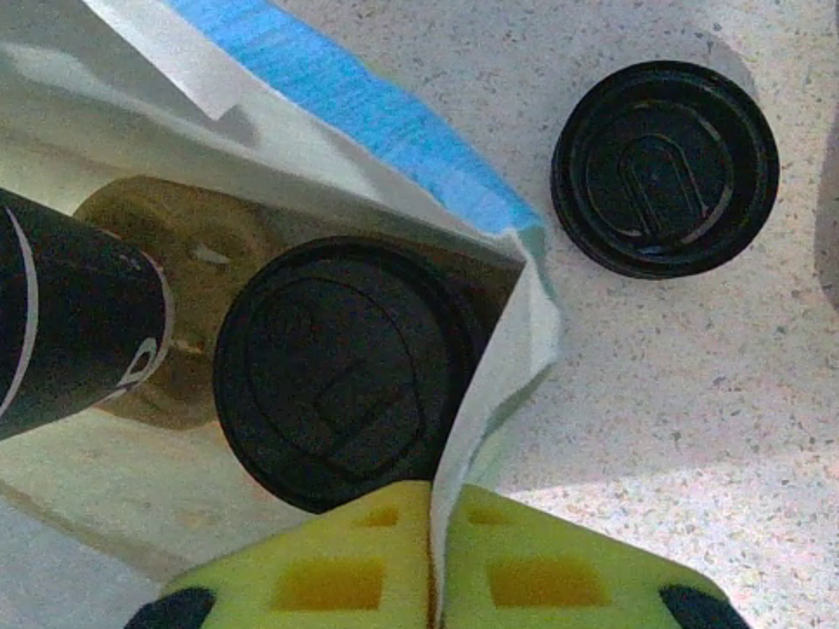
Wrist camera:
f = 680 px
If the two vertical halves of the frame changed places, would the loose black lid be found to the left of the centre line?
yes
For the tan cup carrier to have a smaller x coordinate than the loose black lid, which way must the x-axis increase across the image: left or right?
right
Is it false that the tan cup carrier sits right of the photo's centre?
yes
